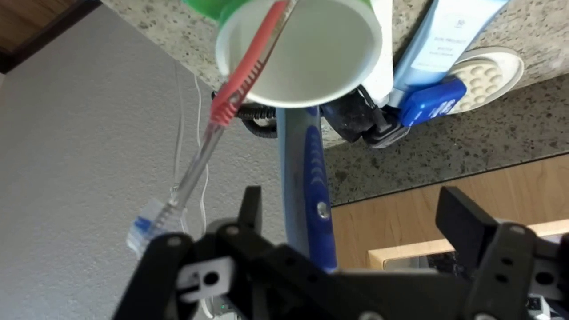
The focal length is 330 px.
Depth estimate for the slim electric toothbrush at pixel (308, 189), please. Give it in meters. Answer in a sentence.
It's 0.176 m away.
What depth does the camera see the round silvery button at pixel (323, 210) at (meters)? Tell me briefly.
Estimated at 0.173 m.
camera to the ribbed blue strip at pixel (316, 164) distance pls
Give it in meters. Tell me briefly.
0.185 m from the camera.
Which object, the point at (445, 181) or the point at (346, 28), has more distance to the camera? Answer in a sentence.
The point at (445, 181) is farther.
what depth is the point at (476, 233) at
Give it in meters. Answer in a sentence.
The point at (476, 233) sits about 0.127 m away.
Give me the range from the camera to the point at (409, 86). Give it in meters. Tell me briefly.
0.287 m.
